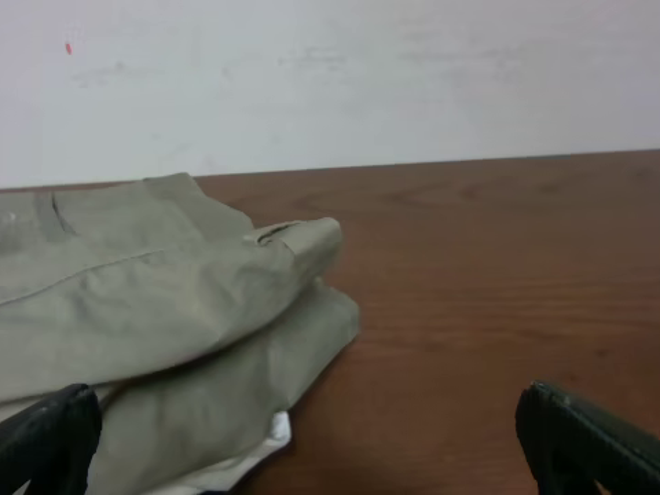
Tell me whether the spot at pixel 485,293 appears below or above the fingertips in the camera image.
Above

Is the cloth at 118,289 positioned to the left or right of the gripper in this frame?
Left

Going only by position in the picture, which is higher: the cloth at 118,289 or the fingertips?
The cloth at 118,289

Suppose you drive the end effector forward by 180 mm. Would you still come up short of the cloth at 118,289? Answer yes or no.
No

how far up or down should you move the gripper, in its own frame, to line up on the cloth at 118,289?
23 mm down

